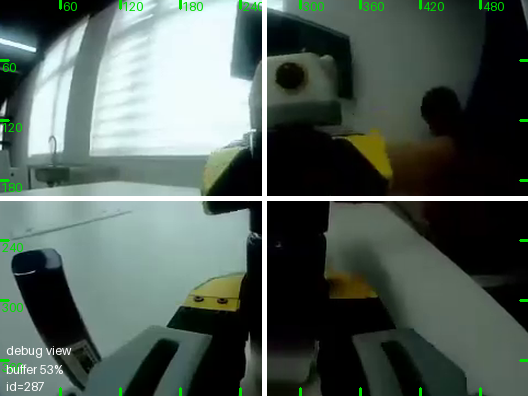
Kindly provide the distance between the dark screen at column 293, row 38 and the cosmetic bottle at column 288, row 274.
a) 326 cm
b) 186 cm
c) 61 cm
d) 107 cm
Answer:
d
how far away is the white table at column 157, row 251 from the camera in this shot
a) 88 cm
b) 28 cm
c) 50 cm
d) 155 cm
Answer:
b
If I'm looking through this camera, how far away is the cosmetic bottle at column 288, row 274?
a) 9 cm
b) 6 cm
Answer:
a
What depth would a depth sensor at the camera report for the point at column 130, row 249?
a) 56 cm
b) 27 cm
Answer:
b
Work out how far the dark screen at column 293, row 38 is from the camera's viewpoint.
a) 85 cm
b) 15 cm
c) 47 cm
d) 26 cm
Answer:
a
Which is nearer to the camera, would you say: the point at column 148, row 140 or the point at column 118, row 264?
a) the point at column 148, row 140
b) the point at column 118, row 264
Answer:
b
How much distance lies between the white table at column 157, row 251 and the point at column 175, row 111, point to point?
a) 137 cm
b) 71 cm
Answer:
a
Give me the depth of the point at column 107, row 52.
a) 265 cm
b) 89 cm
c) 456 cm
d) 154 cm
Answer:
d
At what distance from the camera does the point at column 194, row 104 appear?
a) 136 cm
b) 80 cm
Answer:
a
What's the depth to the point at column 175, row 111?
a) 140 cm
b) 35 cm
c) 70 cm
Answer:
a
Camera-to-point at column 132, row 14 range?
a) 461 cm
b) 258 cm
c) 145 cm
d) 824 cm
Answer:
c
